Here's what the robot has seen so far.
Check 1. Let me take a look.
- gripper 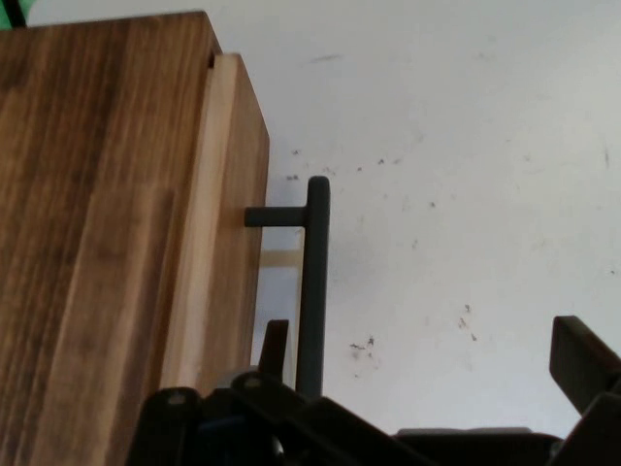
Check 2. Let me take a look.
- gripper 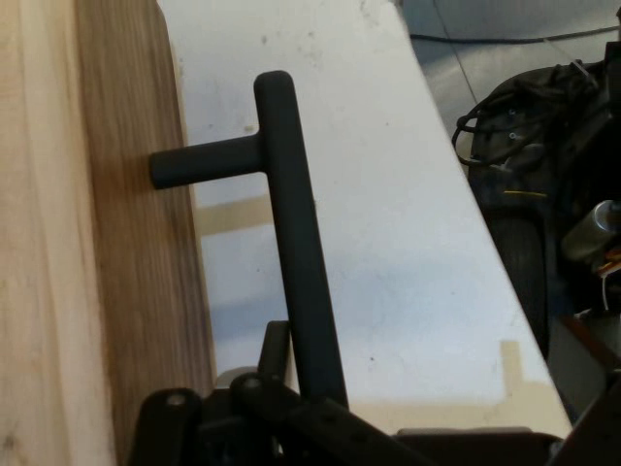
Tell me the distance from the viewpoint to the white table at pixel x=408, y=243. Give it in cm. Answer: 26.2 cm
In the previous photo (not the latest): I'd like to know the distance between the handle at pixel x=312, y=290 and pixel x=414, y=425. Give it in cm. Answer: 11.4 cm
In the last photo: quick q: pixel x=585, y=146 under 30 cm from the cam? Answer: no
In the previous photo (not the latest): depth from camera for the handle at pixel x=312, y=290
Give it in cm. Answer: 35.0 cm
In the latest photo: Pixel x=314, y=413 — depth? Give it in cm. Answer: 11.1 cm
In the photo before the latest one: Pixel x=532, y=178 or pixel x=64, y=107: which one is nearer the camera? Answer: pixel x=64, y=107
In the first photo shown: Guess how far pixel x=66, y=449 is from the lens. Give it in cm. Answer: 26.8 cm
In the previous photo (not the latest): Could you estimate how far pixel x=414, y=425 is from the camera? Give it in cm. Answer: 37.8 cm
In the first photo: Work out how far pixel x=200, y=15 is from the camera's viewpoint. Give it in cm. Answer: 38.3 cm
